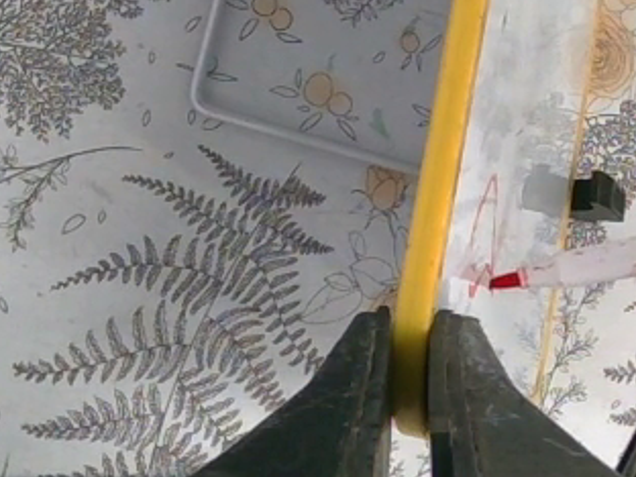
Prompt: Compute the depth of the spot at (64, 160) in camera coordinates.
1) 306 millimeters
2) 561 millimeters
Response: 1

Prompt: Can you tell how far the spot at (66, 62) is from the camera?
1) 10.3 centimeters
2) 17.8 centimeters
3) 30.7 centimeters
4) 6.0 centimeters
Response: 3

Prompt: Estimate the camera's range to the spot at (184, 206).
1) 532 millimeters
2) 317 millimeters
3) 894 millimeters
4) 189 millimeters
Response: 2

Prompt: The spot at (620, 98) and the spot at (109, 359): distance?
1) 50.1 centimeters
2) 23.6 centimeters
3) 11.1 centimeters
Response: 2

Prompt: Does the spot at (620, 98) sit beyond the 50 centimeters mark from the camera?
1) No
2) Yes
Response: 1

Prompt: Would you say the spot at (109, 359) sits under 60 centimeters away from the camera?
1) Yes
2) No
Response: 1

